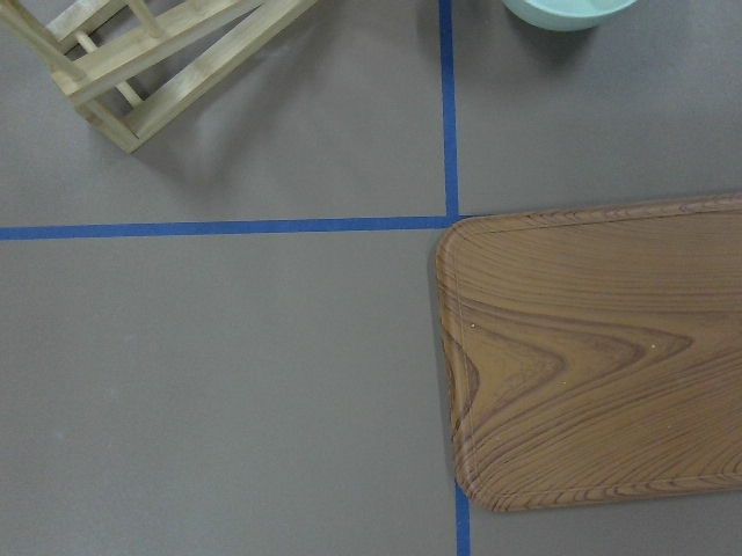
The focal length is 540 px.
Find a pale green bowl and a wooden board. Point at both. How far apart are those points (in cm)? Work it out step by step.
Pale green bowl: at (575, 17), depth ≈ 38.5 cm
Wooden board: at (591, 321), depth ≈ 40.0 cm
Difference across the image ≈ 21.9 cm
Depth difference = 40.0 - 38.5 = 1.5 cm
Straight-line distance = √(difference across the image² + depth difference²) = √(21.9² + 1.5²) = 22.0 cm
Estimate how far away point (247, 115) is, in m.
0.43
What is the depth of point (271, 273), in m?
0.42
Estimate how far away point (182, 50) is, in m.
0.44
